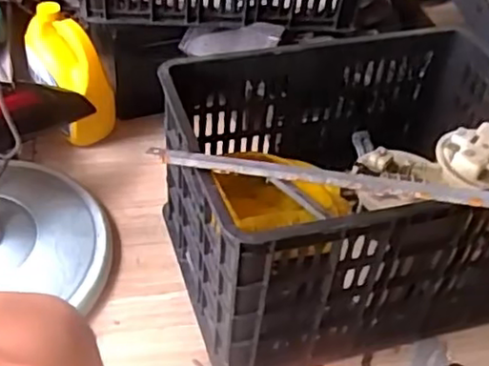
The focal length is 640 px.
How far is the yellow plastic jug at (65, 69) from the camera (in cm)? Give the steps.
Opposite edges: (36, 7), (108, 135)
Actual size ≈ 25.5 cm
Apparent size = sqrt((108 - 36)^2 + (135 - 7)^2) = 147 px
Distance from the camera = focal length * actual size / apparent size = 640 * 25.5 / 147 = 111.0 cm
